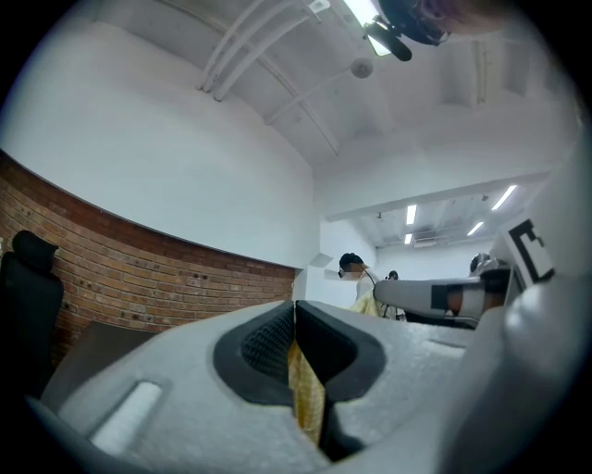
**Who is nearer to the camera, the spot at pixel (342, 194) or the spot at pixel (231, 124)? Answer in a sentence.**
The spot at pixel (342, 194) and the spot at pixel (231, 124) differ in depth, and the closer of them is the spot at pixel (231, 124).

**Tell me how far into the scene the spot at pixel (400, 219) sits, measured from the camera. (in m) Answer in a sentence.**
Seen from the camera, the spot at pixel (400, 219) lies at a depth of 3.85 metres.

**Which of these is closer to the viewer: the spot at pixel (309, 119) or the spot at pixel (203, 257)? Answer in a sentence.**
Of the spot at pixel (309, 119) and the spot at pixel (203, 257), the one in front from the camera's view is the spot at pixel (203, 257).

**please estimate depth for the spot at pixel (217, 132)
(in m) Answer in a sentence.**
In camera coordinates, the spot at pixel (217, 132) has a depth of 0.99 metres.

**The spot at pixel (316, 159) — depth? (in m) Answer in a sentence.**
In this image, the depth of the spot at pixel (316, 159) is roughly 2.12 metres.

